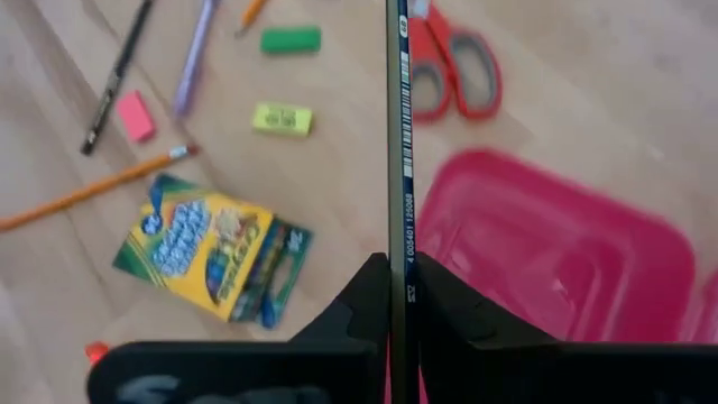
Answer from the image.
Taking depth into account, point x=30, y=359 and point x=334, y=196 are 249 millimeters apart.
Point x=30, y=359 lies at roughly 261 millimeters from the camera.
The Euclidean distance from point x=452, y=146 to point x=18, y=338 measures 346 millimeters.
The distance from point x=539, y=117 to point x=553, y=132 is 15 millimeters.
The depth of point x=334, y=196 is 259 millimeters.
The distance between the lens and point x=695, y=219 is 221 millimeters.
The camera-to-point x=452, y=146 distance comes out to 256 millimeters.
